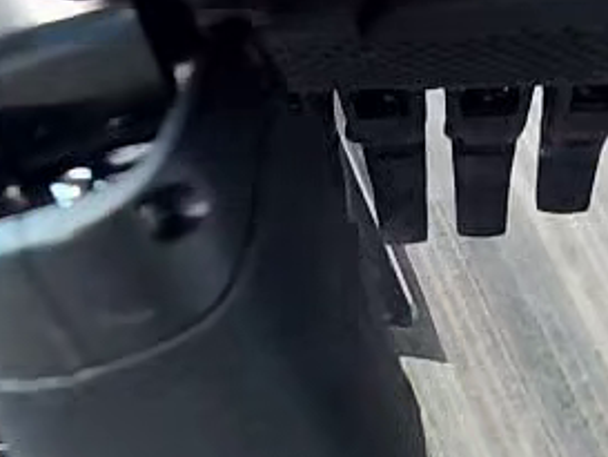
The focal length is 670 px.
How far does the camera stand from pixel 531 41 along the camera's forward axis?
0.066m

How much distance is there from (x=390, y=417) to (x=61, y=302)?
39 mm

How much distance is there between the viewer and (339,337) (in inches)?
2.71

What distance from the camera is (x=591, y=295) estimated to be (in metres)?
0.626

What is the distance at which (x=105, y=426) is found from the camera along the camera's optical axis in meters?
0.062

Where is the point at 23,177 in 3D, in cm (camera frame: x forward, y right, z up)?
(6.3, -2.4, 0.5)

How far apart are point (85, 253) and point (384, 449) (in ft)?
0.135

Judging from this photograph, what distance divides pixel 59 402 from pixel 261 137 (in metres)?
0.029

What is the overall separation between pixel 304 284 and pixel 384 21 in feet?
0.087

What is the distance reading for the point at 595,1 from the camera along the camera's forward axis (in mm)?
58

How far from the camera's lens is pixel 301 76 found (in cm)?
7.2

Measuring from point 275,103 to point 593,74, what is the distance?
0.036 metres

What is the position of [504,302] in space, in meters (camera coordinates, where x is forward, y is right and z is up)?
(0.674, 0.207, -0.077)

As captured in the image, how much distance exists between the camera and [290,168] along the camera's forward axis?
6.4 cm

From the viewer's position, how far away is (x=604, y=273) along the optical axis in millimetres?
622

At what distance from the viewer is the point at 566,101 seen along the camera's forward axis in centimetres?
11.6

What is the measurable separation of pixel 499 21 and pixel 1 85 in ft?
0.145

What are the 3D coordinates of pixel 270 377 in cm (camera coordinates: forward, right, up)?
(6.4, -0.3, -1.4)
